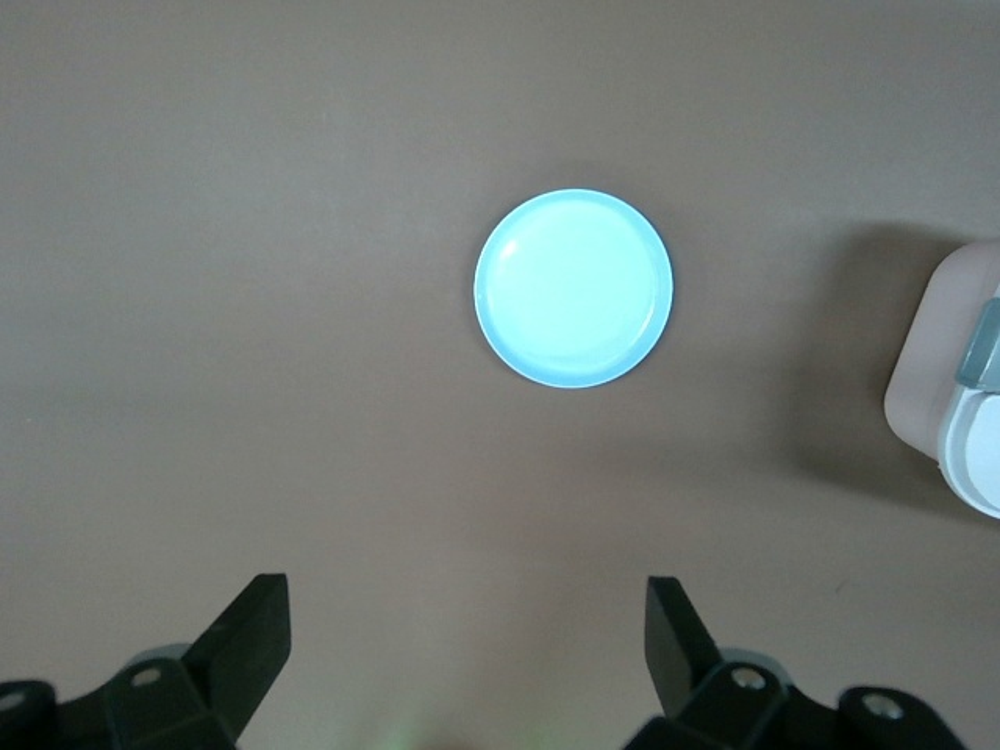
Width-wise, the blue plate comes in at 0.185 m.
